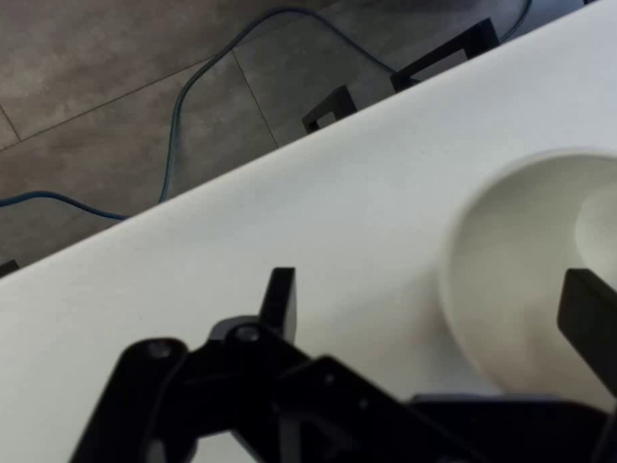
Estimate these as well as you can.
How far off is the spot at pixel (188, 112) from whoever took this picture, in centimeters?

104.1 cm

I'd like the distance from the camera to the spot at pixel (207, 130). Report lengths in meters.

1.049 m

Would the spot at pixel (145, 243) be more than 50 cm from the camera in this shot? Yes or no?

No

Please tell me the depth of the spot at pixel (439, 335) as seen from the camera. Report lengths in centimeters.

24.5 cm

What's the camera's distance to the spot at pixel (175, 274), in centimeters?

22.6 cm

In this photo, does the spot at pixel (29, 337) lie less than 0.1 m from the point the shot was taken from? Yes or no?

No

